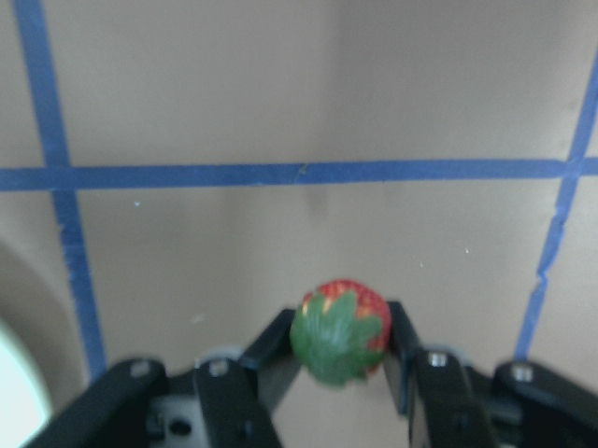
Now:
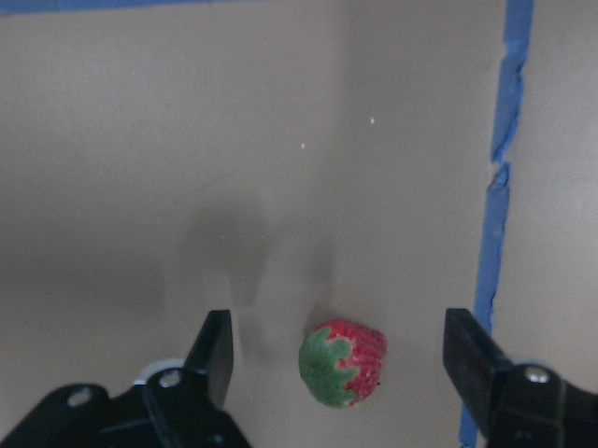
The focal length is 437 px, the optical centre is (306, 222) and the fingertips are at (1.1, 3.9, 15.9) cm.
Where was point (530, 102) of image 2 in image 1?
[566, 243]
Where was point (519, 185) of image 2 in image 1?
[552, 292]
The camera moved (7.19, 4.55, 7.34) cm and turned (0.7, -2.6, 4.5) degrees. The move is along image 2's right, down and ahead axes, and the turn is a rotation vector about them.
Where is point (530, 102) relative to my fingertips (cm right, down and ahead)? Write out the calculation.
In image 1: (566, 243)
Lens distortion: small
Without the rotation = (566, 243) rotated by (-0.7, 2.6, -4.5) degrees = (595, 227)
Shift in y = 227 - 102 = 125 px
Pixels from centre = 227 - 222 = 5 px
Depth = (focal length * move down - pixels from centre * move ahead) / shift = (437 * 4.55 - 5 * 7.34) / 125 = (1988.35 - 36.7) / 125 = 1951.65 / 125 = 15.6 cm
Right of the camera = (x - centre x) * depth / focal length = (530 - 306) * 15.6 / 437 = 8.0 cm
Down from the camera = (y - centre y) * depth / focal length = (102 - 222) * 15.6 / 437 = -4.3 cm
Offset = (right, down, depth) - fingertips = (8.0, -4.3, 15.6) - (1.1, 3.9, 15.9) = (6.9, -8.2, -0.3) cm
Between the fingers? no
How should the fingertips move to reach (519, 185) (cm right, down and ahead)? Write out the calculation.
In image 1: (552, 292)
Lens distortion: small
Without the rotation = (552, 292) rotated by (-0.7, 2.6, -4.5) degrees = (584, 279)
Shift in y = 279 - 185 = 94 px
Pixels from centre = 279 - 222 = 57 px
Depth = (focal length * move down - pixels from centre * move ahead) / shift = (437 * 4.55 - 57 * 7.34) / 94 = (1988.35 - 418.38) / 94 = 1569.97 / 94 = 16.7 cm
Right of the camera = (x - centre x) * depth / focal length = (519 - 306) * 16.7 / 437 = 8.1 cm
Down from the camera = (y - centre y) * depth / focal length = (185 - 222) * 16.7 / 437 = -1.4 cm
Offset = (right, down, depth) - fingertips = (8.1, -1.4, 16.7) - (1.1, 3.9, 15.9) = (7.0, -5.3, 0.8) cm
Between the fingers? no
